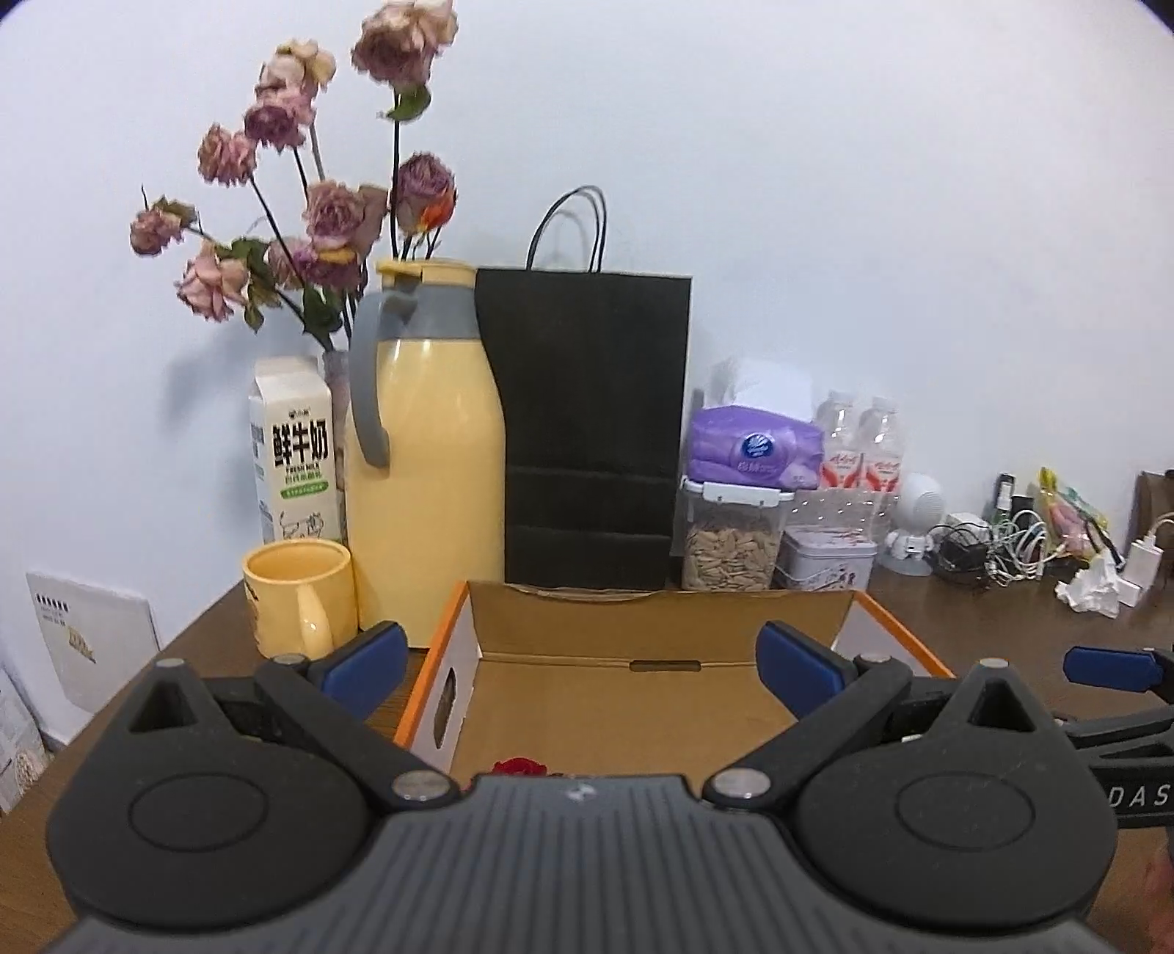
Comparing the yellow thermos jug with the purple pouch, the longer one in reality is the yellow thermos jug.
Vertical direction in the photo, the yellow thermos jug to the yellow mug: down.
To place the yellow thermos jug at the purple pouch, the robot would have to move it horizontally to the right in the image.
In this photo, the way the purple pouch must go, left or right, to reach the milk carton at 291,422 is left.
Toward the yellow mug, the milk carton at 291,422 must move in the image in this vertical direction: down.
